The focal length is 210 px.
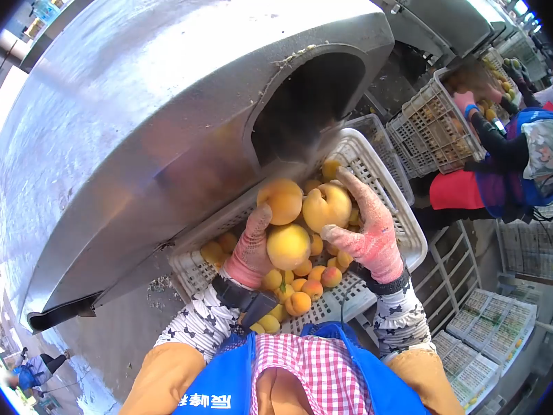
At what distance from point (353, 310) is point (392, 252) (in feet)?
0.734

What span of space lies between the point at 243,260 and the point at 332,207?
0.142m

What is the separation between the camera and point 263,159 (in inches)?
13.46

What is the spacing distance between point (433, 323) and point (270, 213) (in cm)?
190.6

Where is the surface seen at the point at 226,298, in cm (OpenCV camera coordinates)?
(-7.4, 13.3, 28.7)

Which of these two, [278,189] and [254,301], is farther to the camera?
[254,301]

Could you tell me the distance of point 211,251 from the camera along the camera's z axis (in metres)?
0.588

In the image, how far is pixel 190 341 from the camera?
264 millimetres

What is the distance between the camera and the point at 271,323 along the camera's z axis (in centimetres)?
50.8

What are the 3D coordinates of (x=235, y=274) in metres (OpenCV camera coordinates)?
(-0.059, 0.096, 0.294)

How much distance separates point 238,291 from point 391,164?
3.734ft

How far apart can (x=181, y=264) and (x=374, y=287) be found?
0.413m

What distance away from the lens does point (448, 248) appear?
4.495 ft

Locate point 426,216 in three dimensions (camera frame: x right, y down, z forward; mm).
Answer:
(1414, 75, 1643)

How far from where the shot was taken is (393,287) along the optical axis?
25.4 cm

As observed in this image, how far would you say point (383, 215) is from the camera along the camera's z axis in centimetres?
24.4

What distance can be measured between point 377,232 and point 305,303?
355 millimetres

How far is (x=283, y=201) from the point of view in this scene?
26.2 centimetres

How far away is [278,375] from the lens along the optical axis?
7.17 inches

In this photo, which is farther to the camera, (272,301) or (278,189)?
(272,301)
